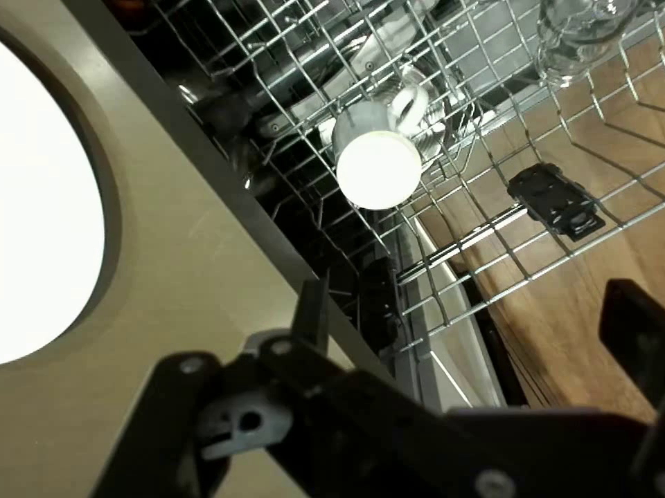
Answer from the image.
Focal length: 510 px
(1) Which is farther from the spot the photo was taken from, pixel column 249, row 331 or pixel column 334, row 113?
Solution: pixel column 334, row 113
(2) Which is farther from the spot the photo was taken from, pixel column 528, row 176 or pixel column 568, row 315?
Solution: pixel column 568, row 315
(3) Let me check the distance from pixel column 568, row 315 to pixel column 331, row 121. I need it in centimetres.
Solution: 106.3 cm
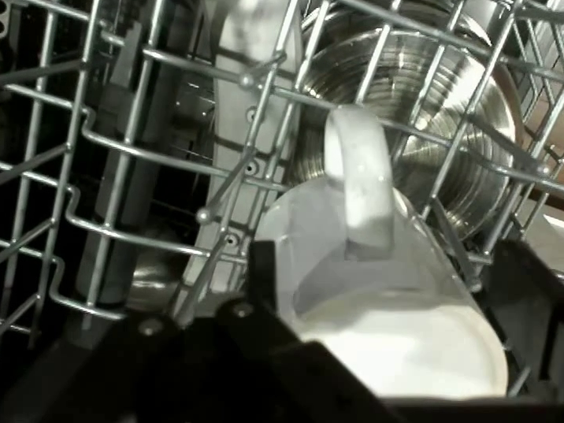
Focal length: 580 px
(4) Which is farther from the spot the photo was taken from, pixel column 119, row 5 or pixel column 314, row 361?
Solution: pixel column 119, row 5
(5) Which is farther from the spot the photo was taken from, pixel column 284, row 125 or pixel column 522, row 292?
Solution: pixel column 284, row 125
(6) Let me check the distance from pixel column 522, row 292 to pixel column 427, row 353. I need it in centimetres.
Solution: 3.6 cm
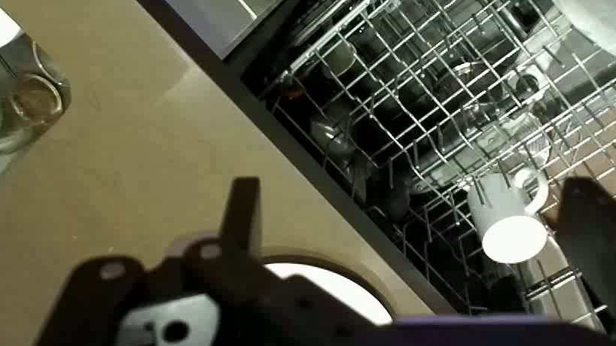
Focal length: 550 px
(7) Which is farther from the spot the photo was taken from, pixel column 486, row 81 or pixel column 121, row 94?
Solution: pixel column 486, row 81
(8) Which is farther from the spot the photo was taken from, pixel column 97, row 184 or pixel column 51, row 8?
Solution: pixel column 97, row 184
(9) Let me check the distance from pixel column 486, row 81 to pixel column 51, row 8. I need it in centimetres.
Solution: 54.3 cm
